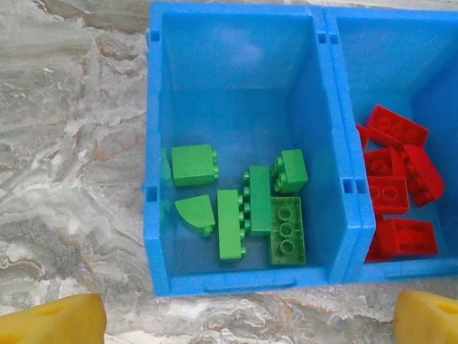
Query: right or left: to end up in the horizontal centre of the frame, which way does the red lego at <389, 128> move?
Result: left
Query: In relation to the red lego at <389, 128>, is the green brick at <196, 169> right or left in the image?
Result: left
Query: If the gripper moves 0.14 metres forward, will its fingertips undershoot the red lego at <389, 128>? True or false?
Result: True
